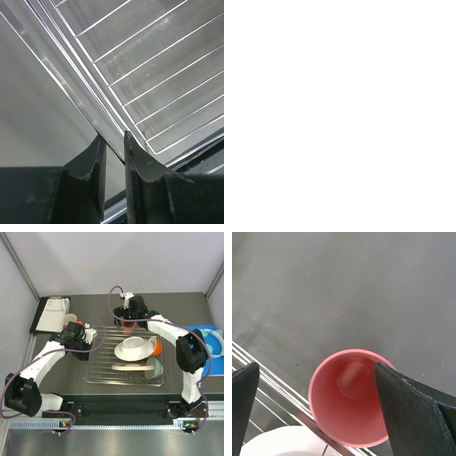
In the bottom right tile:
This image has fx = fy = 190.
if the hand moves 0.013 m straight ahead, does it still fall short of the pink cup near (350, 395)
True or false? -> True
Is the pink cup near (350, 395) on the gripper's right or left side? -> Right
